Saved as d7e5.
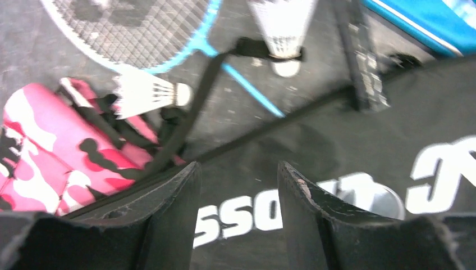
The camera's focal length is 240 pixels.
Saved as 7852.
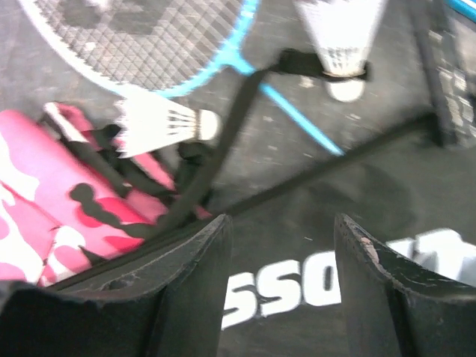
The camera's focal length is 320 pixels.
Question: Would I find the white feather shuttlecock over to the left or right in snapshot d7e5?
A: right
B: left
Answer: B

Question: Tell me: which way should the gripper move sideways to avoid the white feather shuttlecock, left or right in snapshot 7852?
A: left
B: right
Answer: B

